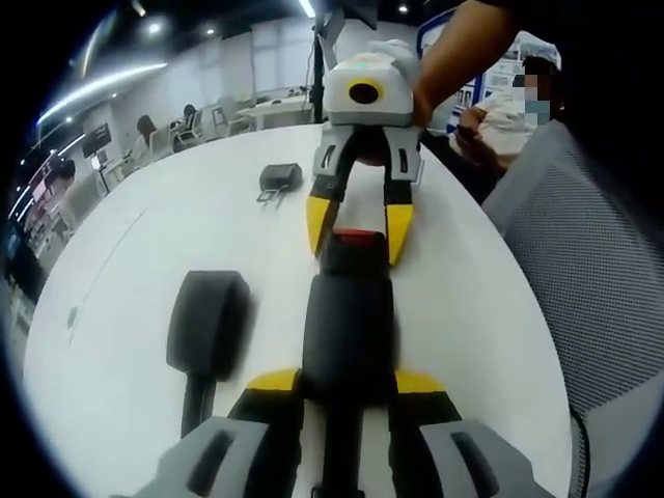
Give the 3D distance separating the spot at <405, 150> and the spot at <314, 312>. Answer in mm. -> 159mm
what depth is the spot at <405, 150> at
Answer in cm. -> 17.3cm
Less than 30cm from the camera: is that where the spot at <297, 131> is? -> Nope
